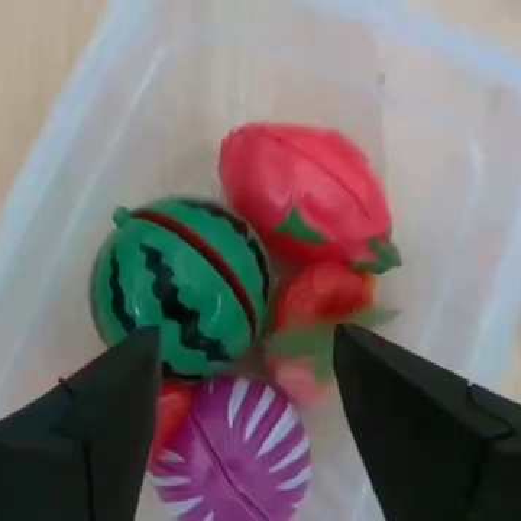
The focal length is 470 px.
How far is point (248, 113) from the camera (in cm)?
21.0
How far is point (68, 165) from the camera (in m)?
0.209
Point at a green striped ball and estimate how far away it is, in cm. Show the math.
Location: (178, 282)
Edge pixels: (171, 376), (189, 198)
Size in the image = √((189 − 171)² + (376 − 198)²) = 179 px
Actual size ≈ 5.6 cm
Depth = focal length × actual size ÷ size in the image = 470 × 5.6 ÷ 179 = 14.7 cm
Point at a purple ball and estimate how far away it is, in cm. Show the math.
Location: (236, 440)
Edge pixels: (165, 448), (308, 448)
Size in the image = 308 − 165 = 143 px
Actual size ≈ 4.6 cm
Depth = focal length × actual size ÷ size in the image = 470 × 4.6 ÷ 143 = 15.1 cm
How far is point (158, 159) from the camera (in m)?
0.208
